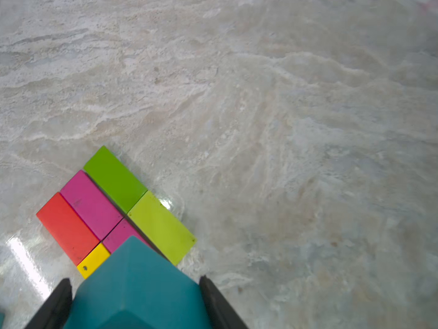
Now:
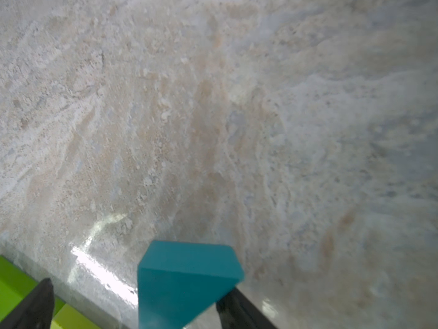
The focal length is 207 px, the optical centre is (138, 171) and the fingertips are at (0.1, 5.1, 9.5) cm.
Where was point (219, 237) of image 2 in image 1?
[254, 174]
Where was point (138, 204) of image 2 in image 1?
[215, 146]
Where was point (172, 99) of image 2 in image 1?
[247, 103]
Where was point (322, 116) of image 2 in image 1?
[309, 134]
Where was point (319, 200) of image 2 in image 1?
[301, 169]
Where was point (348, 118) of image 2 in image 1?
[318, 139]
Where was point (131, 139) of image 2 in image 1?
[220, 113]
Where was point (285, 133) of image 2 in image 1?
[293, 136]
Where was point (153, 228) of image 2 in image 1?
[220, 161]
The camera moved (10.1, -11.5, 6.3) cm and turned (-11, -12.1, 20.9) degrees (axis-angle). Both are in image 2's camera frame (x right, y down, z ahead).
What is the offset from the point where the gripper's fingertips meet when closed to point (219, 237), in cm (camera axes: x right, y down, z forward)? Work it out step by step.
Match in image 1: (254, 174)
Lens distortion: small
Without the rotation = (254, 174) rotated by (11, 12.1, -20.9) degrees = (309, 72)
Shift in y = 72 - 237 = -165 px
Pixels from centre = 72 - 171 = -99 px
Depth = (focal length × move down - pixels from centre × move ahead) / shift = (207 × (-11.5) - (-99) × 6.3) / (-165) = (-2380.5 - (-623.7)) / (-165) = -1756.8 / (-165) = 10.6 cm
Right of the camera ≈ 4.2 cm
Down from the camera ≈ 3.2 cm
Offset = (right, down, depth) - fingertips = (4.2, 3.2, 10.6) - (0.1, 5.1, 9.5) = (4.1, -1.9, 1.1) cm
Between the fingers? no
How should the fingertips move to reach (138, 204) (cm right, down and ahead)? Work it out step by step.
Match in image 1: (215, 146)
Lens distortion: small
Without the rotation = (215, 146) rotated by (11, 12.1, -20.9) degrees = (251, 60)
Shift in y = 60 - 204 = -144 px
Pixels from centre = 60 - 171 = -111 px
Depth = (focal length × move down - pixels from centre × move ahead) / shift = (207 × (-11.5) - (-111) × 6.3) / (-144) = (-2380.5 - (-699.3)) / (-144) = -1681.2 / (-144) = 11.7 cm
Right of the camera ≈ 0.0 cm
Down from the camera ≈ 1.7 cm
Offset = (right, down, depth) - fingertips = (0.0, 1.7, 11.7) - (0.1, 5.1, 9.5) = (-0.1, -3.4, 2.2) cm
Between the fingers? no
